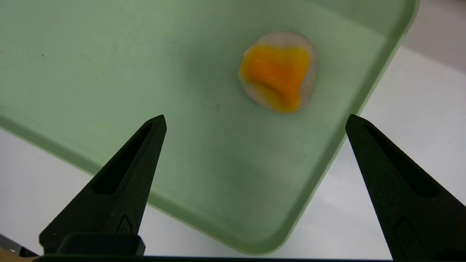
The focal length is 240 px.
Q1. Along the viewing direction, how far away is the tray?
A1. 22.2 cm.

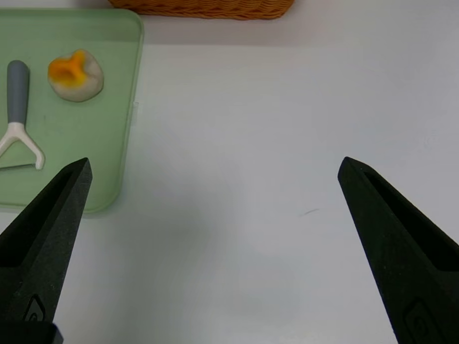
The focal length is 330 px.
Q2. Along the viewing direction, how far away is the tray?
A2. 37.7 cm.

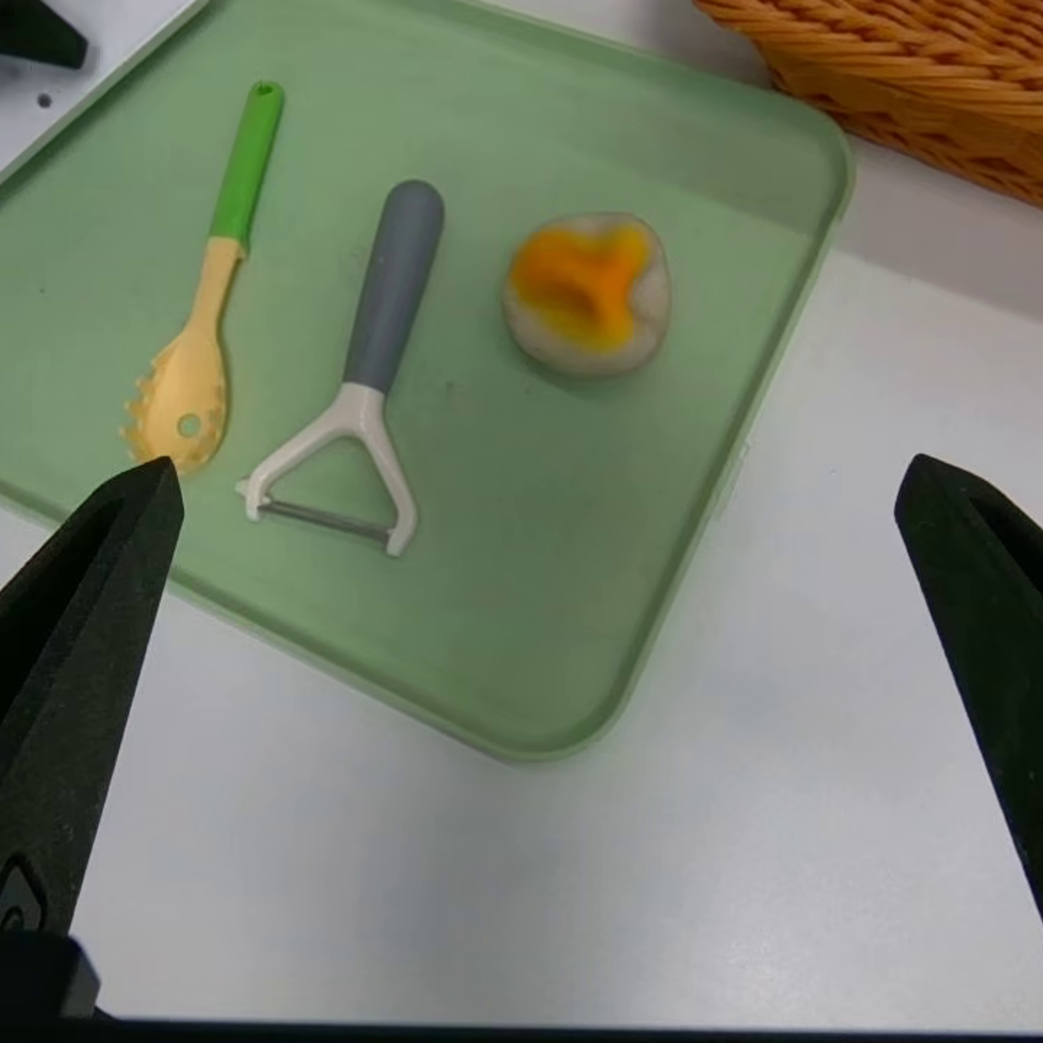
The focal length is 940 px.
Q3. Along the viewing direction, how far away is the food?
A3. 31.6 cm.

